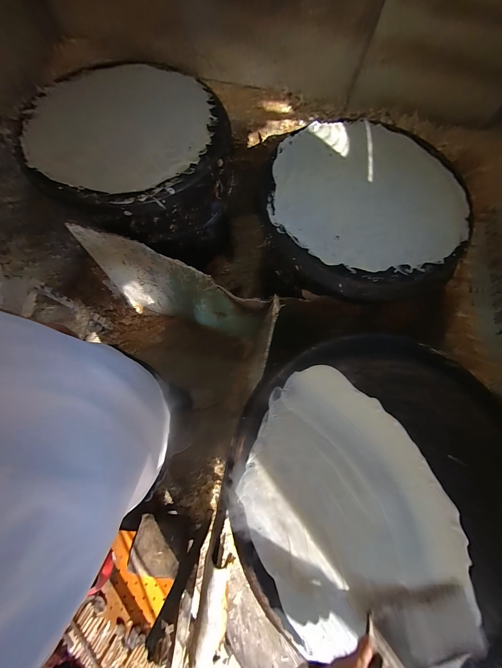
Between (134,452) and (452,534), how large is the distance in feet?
1.909

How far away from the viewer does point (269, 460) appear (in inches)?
19.26

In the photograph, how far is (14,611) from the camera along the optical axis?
14.2cm

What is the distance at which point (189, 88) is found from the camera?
2.539 ft

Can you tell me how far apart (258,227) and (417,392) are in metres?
1.082

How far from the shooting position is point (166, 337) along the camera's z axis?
130.3 cm

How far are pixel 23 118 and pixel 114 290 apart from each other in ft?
2.193

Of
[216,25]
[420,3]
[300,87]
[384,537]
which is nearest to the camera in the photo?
[384,537]

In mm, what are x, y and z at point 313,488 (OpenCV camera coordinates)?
(121, 302, 471)

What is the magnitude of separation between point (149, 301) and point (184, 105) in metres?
0.755

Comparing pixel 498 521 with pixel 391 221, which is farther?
pixel 391 221

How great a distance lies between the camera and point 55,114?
70.9 cm

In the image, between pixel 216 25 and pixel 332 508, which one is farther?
pixel 216 25

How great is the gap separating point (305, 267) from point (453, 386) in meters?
0.436

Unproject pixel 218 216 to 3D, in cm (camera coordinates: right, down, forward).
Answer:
(-12.4, -45.0, 92.8)

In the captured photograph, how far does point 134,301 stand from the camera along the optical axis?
1.222 m

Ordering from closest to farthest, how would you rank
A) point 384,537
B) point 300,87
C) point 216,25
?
1. point 384,537
2. point 216,25
3. point 300,87

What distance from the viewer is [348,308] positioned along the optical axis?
2.481 ft

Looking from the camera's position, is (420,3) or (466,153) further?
(466,153)

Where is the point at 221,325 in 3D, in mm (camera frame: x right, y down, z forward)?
(-143, -44, 1191)

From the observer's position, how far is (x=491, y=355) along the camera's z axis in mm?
739

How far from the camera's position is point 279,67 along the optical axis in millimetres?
915

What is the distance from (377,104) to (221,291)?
87.4 centimetres
